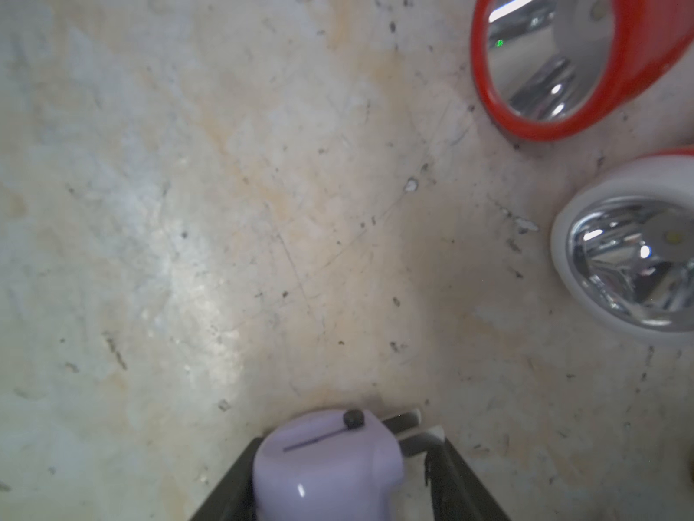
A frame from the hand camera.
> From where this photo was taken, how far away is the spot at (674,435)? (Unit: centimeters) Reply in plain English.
It's 10.6 cm away.
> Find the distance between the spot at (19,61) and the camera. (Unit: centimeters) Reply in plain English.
Roughly 8.3 cm.
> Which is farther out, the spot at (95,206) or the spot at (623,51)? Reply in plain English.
Probably the spot at (95,206).
